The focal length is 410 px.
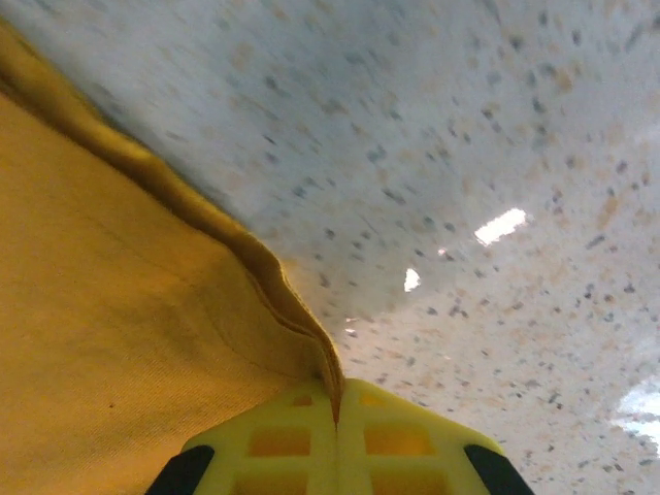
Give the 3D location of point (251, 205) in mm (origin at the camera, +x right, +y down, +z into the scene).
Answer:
(-19, -11, 94)

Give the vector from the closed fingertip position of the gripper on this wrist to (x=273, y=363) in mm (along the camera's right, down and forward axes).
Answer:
(-17, -5, 13)

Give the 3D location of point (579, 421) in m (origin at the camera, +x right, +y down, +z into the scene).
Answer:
(0.076, 0.052, 0.122)

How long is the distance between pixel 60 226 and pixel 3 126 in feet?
0.077

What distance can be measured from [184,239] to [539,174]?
0.083m

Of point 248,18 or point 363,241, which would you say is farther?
point 363,241

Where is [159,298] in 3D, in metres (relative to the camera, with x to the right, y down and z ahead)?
(-0.044, 0.012, 0.102)

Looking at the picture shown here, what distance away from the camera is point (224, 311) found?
0.336 feet

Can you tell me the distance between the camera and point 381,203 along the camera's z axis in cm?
9.3

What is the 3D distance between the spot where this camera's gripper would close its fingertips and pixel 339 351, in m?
0.020

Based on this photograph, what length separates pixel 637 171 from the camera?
0.290 ft

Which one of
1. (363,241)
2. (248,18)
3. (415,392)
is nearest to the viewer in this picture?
(248,18)

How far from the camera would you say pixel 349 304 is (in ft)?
0.346

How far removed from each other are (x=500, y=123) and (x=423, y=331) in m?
0.055

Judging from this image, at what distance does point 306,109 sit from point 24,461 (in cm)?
13.0

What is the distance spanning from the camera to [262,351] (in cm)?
10.5

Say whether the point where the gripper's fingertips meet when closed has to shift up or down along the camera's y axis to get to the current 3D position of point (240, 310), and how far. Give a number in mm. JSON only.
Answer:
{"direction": "up", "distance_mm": 20}

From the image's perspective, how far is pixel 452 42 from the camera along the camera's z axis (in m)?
0.078

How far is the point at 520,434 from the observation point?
12.5cm

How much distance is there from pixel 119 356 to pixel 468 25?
115 millimetres

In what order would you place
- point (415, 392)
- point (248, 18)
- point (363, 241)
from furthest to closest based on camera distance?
point (415, 392)
point (363, 241)
point (248, 18)

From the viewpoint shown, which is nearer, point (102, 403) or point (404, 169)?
point (404, 169)

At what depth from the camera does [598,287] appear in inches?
3.98

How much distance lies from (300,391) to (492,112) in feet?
0.231

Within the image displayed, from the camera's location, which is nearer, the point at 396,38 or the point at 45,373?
the point at 396,38

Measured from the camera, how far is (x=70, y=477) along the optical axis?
122 millimetres

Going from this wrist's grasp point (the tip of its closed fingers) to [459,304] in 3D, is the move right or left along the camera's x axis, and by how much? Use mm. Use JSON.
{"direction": "right", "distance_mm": 32}
